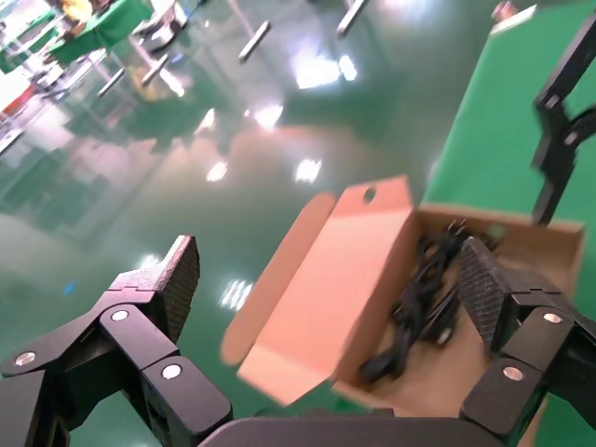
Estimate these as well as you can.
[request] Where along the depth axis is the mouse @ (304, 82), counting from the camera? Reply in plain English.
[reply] I'd need a view that shows the mouse, and this one doesn't.
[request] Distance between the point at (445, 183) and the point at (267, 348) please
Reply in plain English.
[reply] 33.6 cm
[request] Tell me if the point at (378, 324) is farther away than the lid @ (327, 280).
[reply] nope
